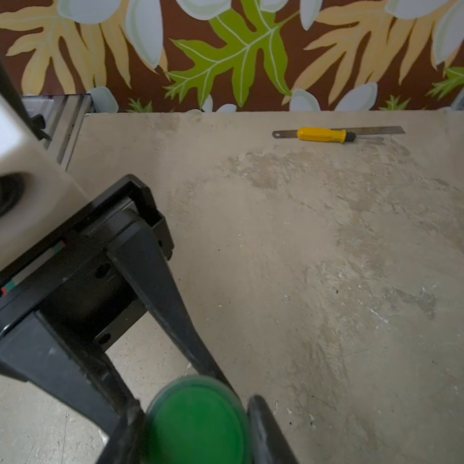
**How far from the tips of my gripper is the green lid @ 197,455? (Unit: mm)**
14

